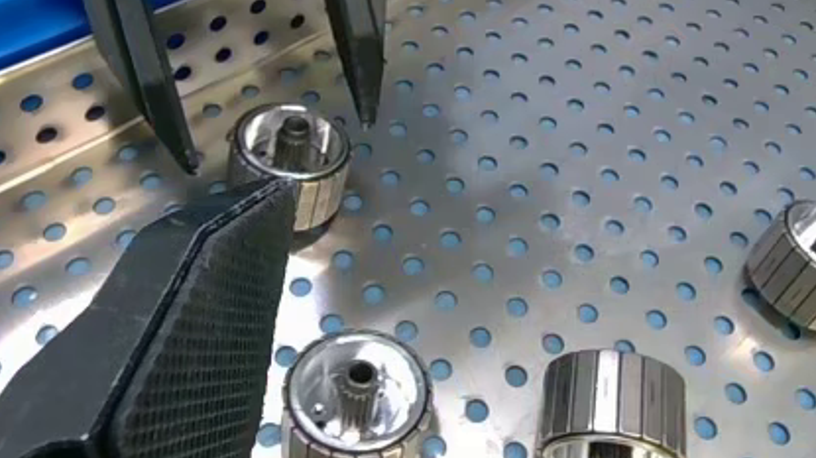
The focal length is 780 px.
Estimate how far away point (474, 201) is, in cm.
25.3
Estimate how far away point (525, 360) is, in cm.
22.0
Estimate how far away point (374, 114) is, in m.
0.24
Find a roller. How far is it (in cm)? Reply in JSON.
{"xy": [610, 419], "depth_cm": 17.6}
